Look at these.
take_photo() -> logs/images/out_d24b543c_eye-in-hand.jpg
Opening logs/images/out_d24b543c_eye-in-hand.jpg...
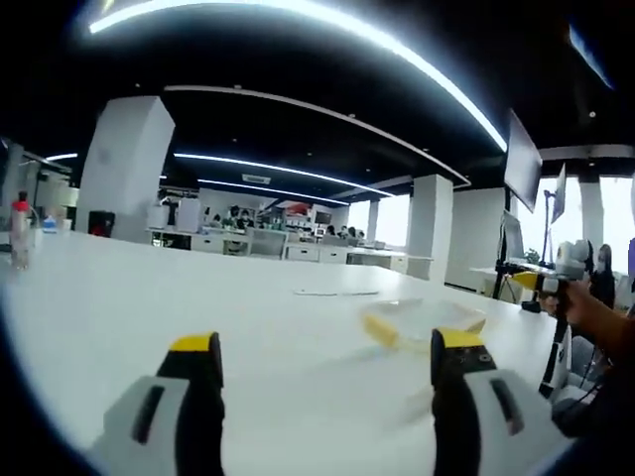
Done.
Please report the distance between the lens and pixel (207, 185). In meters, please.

About 5.34m.

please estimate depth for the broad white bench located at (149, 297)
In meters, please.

About 0.31m.

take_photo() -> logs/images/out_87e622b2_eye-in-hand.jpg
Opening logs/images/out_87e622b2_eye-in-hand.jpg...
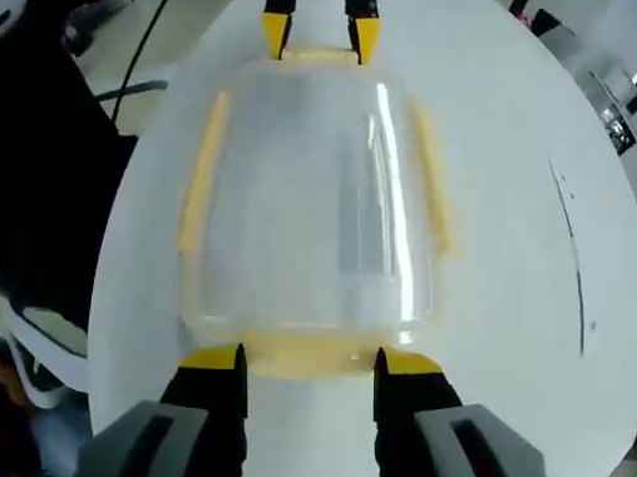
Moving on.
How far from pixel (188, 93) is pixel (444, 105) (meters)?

Estimated: 0.33m.

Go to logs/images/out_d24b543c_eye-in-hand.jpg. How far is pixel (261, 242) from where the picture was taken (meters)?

Approximately 2.31m.

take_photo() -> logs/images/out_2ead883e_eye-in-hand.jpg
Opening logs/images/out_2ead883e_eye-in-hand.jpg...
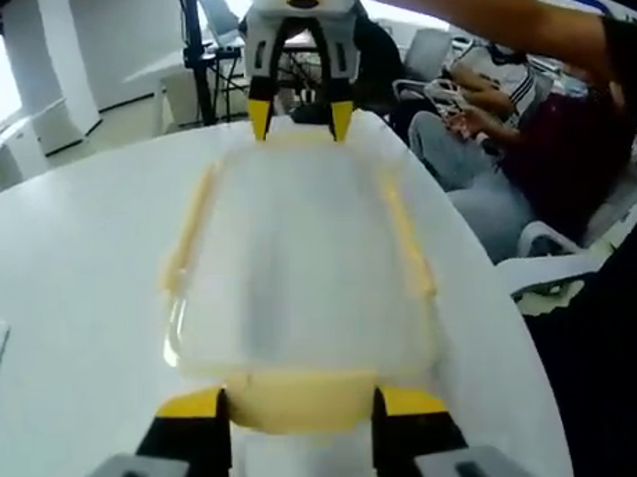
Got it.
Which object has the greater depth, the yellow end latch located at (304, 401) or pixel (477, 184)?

Pixel (477, 184) is further away.

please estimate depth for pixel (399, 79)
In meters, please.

1.48m, roughly.

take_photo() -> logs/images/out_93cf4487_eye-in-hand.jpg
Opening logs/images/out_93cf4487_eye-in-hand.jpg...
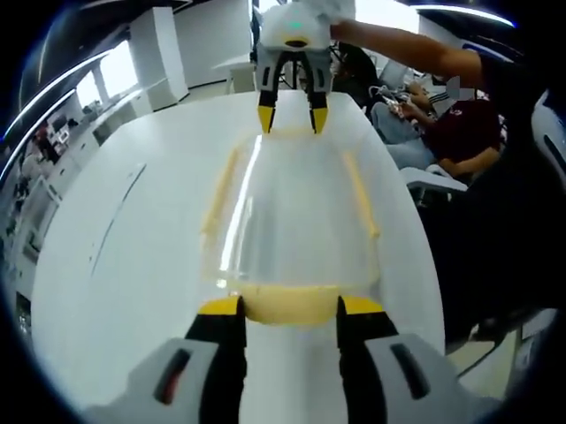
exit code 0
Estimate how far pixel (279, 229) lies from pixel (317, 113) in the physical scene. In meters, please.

I get 0.16m.

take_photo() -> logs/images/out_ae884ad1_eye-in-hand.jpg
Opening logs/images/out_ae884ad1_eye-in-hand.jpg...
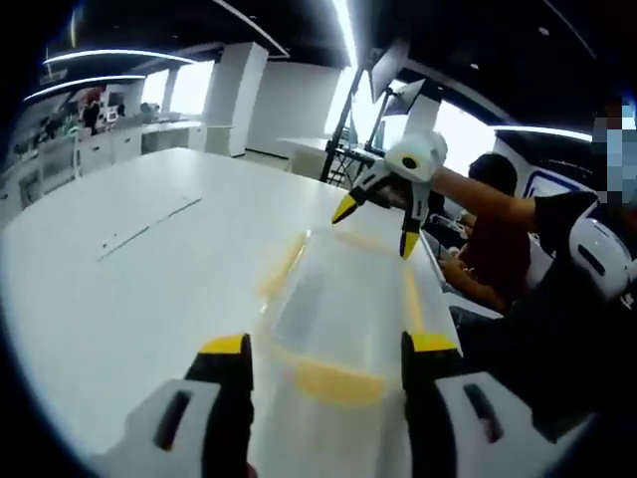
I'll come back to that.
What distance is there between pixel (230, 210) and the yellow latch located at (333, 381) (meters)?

Around 0.39m.

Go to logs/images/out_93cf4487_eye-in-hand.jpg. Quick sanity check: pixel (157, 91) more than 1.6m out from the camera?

yes

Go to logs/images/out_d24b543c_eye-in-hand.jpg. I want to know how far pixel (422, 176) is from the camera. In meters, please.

About 4.59m.

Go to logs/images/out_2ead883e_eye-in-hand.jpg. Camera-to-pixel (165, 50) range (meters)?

The camera is 3.32m from pixel (165, 50).

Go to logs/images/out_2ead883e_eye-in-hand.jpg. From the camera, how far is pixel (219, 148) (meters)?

Close to 0.45m.

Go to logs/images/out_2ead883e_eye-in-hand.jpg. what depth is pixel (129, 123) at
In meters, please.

Approximately 2.94m.

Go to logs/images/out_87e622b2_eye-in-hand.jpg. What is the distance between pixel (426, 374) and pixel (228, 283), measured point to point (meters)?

Estimated: 0.15m.

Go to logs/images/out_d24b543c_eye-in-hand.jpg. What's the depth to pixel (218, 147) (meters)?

Somewhere near 3.95m.

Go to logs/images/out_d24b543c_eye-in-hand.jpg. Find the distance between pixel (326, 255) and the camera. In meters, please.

Estimated at 2.77m.

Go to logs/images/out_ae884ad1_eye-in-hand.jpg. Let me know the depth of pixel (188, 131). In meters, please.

2.17m from the camera.

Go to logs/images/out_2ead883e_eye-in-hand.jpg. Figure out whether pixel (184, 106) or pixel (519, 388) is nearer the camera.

Pixel (519, 388), by the look of it.

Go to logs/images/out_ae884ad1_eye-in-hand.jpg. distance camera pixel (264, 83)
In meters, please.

It's roughly 4.03m from the lens.

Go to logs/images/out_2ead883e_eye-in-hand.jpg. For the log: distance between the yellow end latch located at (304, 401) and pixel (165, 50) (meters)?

Roughly 4.93m in a straight line.

